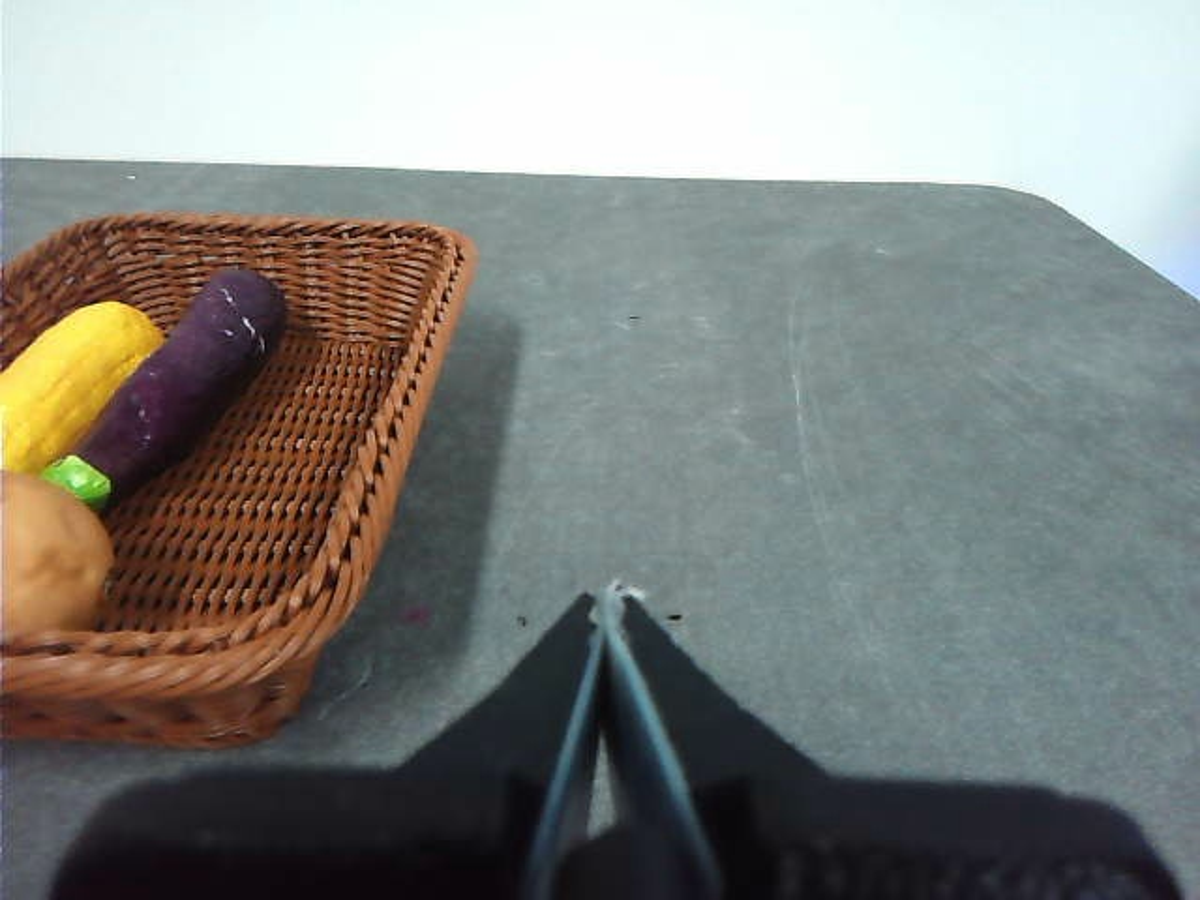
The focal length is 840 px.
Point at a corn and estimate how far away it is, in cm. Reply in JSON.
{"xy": [72, 381], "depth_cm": 30.5}
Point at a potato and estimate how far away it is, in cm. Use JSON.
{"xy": [42, 554], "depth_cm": 22.3}
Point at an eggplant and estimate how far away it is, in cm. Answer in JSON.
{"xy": [173, 385], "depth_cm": 31.4}
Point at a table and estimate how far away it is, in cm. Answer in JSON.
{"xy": [900, 432], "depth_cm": 40.1}
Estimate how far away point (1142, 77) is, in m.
0.678
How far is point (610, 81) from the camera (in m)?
0.665
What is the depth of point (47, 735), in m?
0.238
